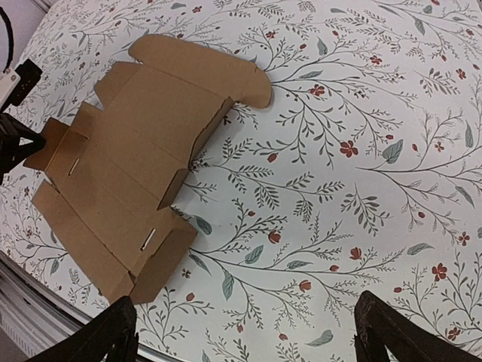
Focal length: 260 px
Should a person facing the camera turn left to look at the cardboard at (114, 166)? No
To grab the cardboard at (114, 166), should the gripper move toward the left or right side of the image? Left
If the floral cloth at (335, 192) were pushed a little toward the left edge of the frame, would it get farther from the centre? No
